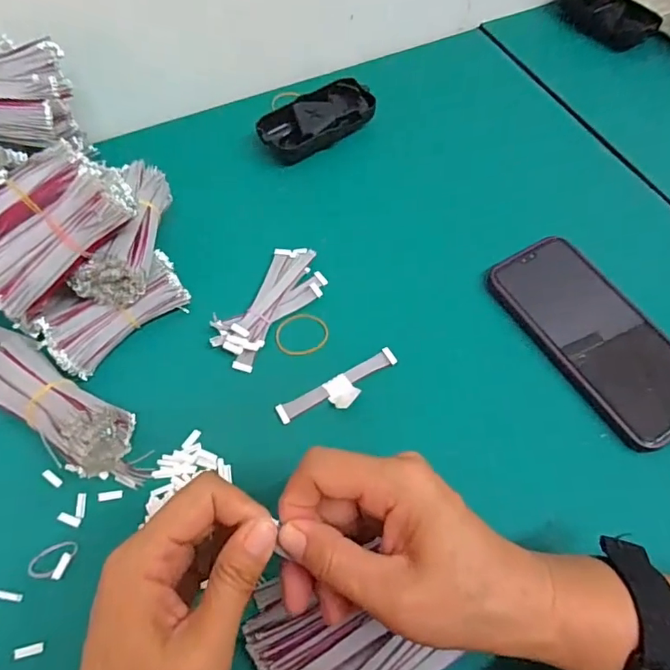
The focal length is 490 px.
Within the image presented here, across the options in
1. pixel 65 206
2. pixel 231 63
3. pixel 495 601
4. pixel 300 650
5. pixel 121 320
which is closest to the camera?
pixel 495 601

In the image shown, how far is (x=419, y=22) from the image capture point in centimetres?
49.3

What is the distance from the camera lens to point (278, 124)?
0.439 meters

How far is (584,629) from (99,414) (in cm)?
27.1

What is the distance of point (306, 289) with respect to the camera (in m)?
0.372

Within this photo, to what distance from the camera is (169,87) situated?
1.533ft

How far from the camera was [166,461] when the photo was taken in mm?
318

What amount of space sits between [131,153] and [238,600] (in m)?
0.394

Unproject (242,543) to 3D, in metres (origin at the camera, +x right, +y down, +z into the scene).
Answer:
(-0.040, 0.091, 0.221)

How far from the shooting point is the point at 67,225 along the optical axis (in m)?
0.291

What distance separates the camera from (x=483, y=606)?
20.2 cm

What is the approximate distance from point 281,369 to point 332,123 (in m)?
0.240

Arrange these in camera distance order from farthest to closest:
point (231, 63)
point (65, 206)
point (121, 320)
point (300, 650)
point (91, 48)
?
point (231, 63), point (91, 48), point (121, 320), point (65, 206), point (300, 650)

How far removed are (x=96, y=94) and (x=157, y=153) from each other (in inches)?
2.71

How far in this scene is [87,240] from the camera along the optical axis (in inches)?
11.76

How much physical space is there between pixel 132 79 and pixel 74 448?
34.1 centimetres

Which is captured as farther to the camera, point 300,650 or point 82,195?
point 82,195

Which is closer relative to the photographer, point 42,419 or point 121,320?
point 42,419

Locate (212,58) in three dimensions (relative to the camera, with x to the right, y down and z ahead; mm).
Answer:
(-120, -273, 471)

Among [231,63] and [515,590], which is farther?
[231,63]

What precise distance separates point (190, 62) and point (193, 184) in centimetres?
13.1

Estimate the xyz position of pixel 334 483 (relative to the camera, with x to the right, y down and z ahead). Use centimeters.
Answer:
(0.0, 6.3, 21.5)

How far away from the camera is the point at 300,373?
0.351 meters
